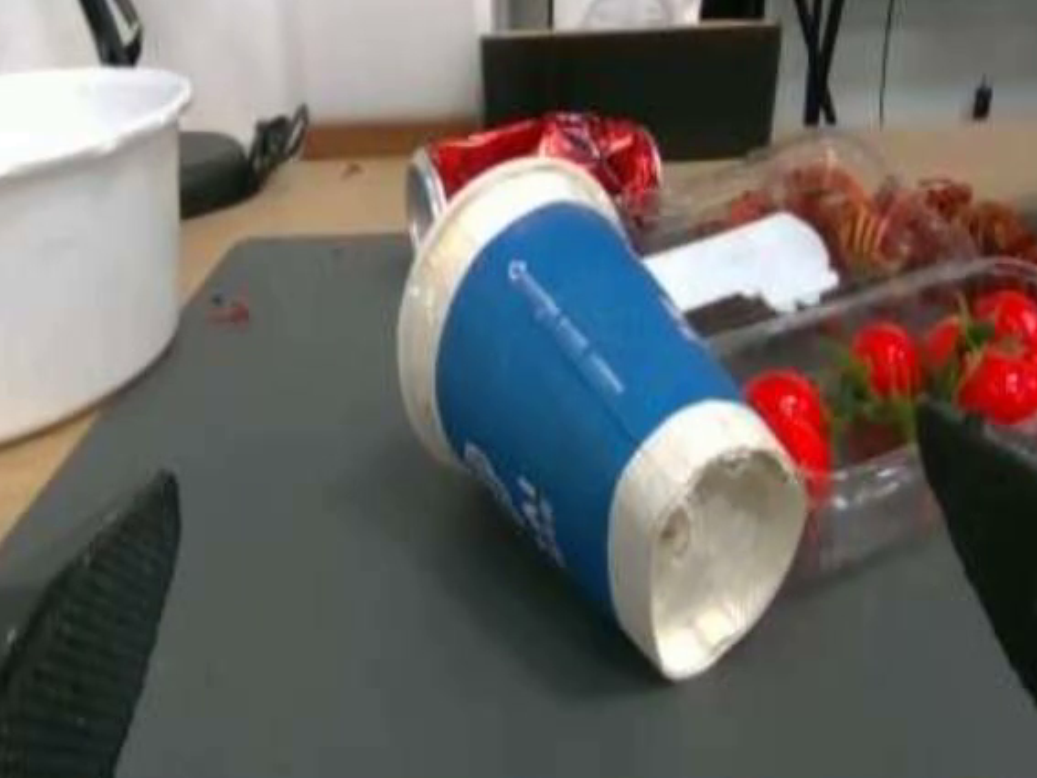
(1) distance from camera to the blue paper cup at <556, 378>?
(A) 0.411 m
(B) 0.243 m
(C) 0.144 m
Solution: B
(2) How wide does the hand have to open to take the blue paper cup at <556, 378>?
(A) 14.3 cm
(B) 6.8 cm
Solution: B
